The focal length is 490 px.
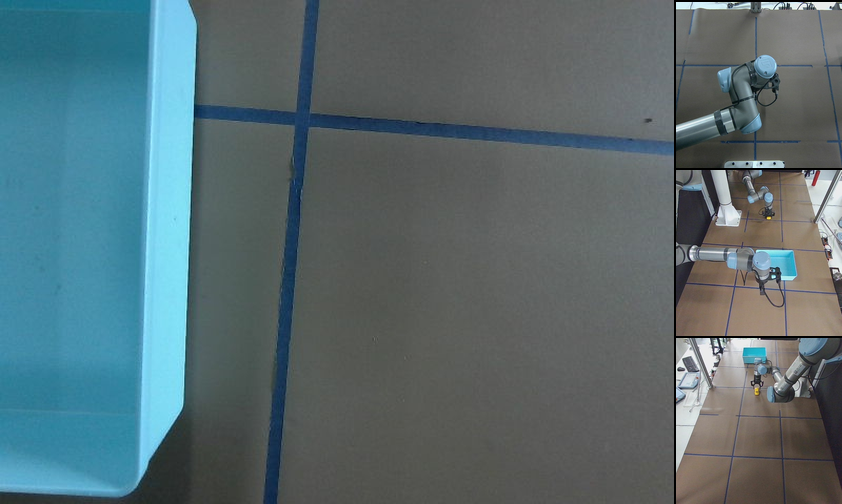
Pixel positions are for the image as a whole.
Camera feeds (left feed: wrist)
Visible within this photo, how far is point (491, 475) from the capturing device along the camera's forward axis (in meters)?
0.37

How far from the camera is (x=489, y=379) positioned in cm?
37.0

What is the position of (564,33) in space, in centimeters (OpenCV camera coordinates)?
(17.2, -16.5, 37.0)

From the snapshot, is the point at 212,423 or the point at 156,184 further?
the point at 212,423

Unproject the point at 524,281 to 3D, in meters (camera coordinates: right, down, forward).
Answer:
(0.142, 0.024, 0.370)

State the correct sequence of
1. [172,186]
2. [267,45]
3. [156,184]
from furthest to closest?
[267,45]
[172,186]
[156,184]

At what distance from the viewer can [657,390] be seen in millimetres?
370

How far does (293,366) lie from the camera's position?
0.37 metres

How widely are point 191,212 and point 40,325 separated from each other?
0.464 feet

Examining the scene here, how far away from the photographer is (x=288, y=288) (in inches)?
14.54

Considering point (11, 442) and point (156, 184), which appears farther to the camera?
point (11, 442)

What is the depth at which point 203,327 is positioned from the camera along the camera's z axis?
1.211 feet

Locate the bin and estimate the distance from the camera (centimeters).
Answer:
[168, 264], 31.0 centimeters

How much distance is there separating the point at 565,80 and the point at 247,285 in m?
0.29

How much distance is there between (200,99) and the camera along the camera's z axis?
368 mm

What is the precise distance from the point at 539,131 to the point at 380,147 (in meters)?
0.12

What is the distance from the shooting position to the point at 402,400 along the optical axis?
1.212 feet

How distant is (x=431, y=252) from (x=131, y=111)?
0.25 metres
